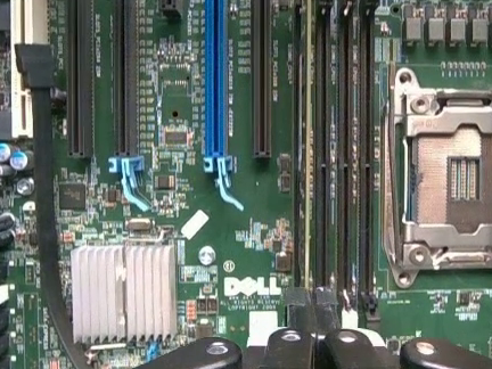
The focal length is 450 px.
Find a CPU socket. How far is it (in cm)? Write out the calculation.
Pixel: (460, 148)
Opposite edges: (464, 90), (464, 269)
Size in pixels = 269 − 90 = 179 px
True size ≈ 8.5 cm
Distance = focal length × true size / size in pixels = 450 × 8.5 / 179 = 21.4 cm
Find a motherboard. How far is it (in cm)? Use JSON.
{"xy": [303, 66], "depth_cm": 21.0}
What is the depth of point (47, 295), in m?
0.205
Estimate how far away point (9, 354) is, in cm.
20.8
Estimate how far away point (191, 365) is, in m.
0.092
